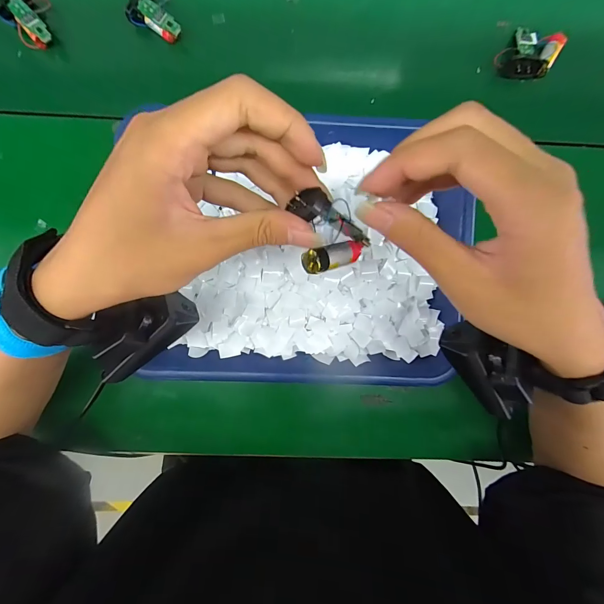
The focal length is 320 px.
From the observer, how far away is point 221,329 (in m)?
0.318

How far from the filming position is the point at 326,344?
0.321 metres

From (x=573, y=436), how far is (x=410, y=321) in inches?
5.94

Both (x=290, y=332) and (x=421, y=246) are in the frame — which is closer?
(x=421, y=246)

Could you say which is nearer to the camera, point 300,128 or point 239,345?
point 300,128

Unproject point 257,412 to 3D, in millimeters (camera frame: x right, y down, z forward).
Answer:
(-50, 124, 355)

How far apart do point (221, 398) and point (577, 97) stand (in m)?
0.596

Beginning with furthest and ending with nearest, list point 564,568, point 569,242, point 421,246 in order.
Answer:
point 564,568
point 421,246
point 569,242

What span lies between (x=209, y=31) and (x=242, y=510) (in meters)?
0.622

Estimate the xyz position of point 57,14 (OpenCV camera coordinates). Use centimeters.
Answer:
(-25.0, -29.4, 32.7)

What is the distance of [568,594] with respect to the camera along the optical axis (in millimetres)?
200

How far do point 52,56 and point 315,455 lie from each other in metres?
0.502

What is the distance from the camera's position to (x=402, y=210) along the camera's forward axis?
0.151m

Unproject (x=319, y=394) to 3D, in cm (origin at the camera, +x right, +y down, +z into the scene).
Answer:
(1.9, 10.3, 35.4)

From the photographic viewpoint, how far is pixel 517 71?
33.1cm

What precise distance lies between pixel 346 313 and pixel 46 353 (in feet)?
0.786

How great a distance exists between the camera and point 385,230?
0.512 feet

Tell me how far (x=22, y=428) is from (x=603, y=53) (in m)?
0.761

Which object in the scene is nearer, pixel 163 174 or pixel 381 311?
pixel 163 174

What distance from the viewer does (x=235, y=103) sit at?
0.128 metres

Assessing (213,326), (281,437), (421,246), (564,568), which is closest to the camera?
(421,246)

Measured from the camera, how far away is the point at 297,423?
1.171 feet

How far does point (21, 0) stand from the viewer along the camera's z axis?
304mm
